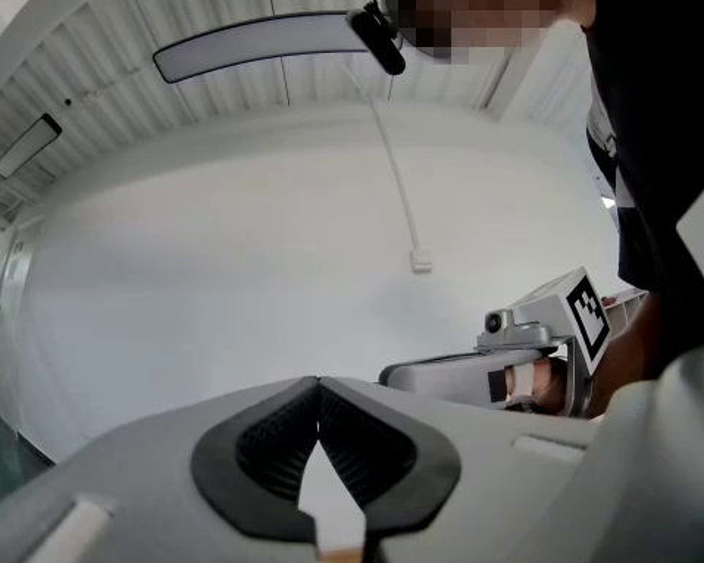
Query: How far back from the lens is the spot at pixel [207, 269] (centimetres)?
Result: I'd estimate 95.8cm.
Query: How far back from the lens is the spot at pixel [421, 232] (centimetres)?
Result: I'd estimate 110.9cm.
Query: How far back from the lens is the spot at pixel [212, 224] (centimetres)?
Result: I'd estimate 103.1cm.
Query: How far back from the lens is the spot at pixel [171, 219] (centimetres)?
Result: I'd estimate 101.8cm.
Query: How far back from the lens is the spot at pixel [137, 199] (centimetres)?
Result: I'd estimate 104.3cm.
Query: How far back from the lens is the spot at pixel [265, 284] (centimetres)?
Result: I'd estimate 96.6cm.
